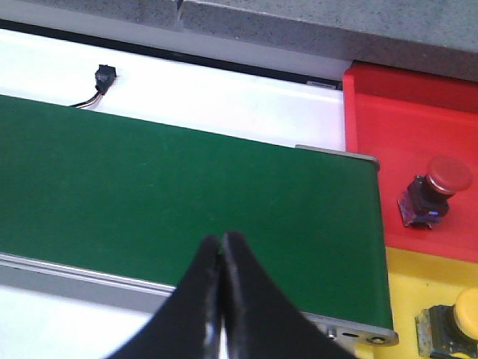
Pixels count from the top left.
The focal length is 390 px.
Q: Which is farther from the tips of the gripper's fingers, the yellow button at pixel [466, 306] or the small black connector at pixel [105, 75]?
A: the small black connector
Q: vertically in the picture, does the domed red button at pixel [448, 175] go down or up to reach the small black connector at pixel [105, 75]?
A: up
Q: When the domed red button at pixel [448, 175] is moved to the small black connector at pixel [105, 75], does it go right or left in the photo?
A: left
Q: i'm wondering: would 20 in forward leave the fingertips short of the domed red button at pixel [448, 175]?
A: no
